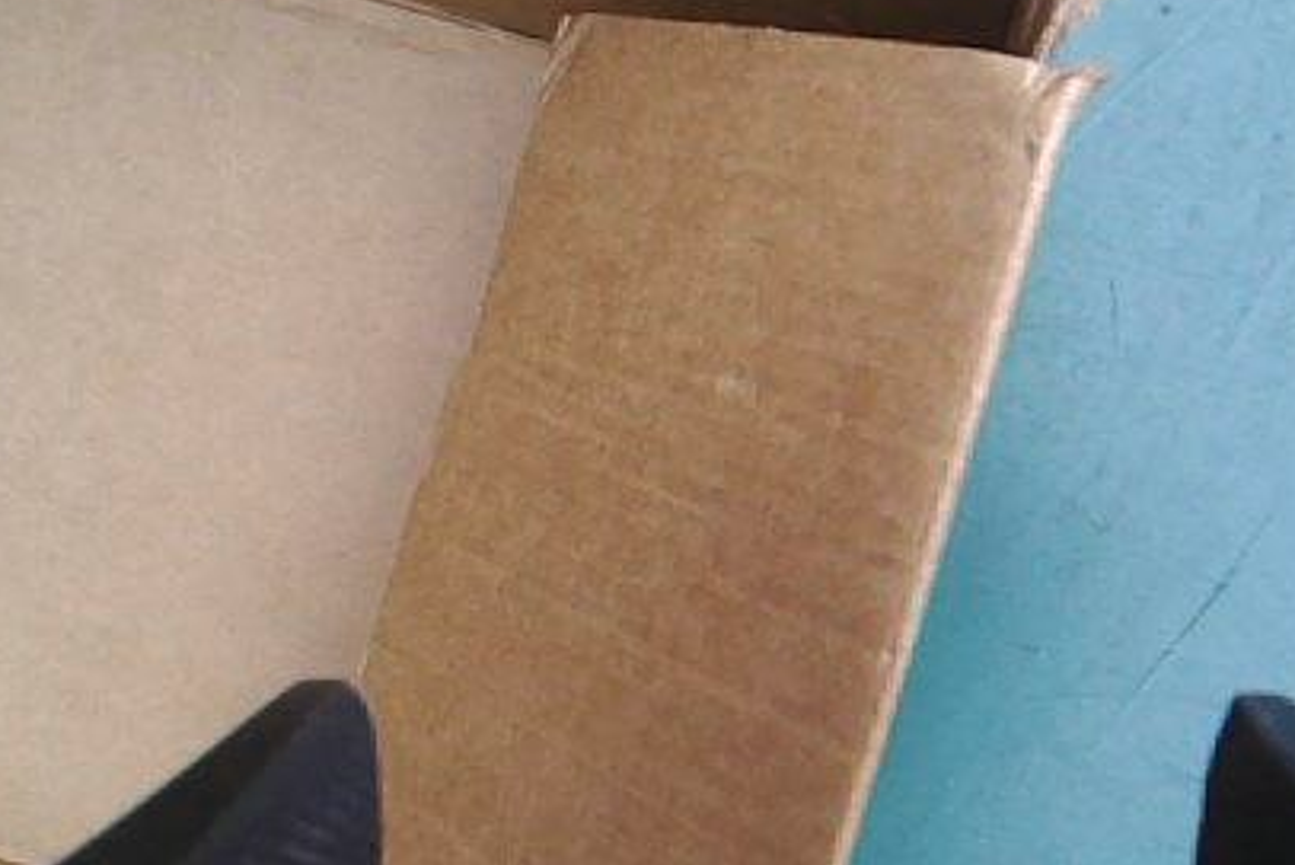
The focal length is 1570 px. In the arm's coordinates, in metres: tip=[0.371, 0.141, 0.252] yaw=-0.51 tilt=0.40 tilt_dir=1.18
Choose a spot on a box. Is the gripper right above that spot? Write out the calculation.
Box: pixel (403, 196)
Going straight down, the gripper lands at: (821, 588)
Gap right in the image ≈ -0.080 m
Gap up in the image ≈ 0.072 m
Image right, in the arm's axes = (cos(yaw), sin(yaw)) = (cos(-0.51), sin(-0.51)) = (0.873, -0.488)
Image up, in the arm's axes = (-sin(yaw), cos(yaw)) = (0.488, 0.873)
Move = gap right * image right + gap up * image up = -0.080 * (0.873, -0.488) + 0.072 * (0.488, 0.873) = (-0.035, 0.102) m
Target = tip + move = (0.371, 0.141) + (-0.035, 0.102) = (0.336, 0.243) m
Distance to move = sqrt((-0.035)^2 + 0.102^2) = 0.108 m
Lined up (within 0.02 m)? 0.108 >= 0.02, so no
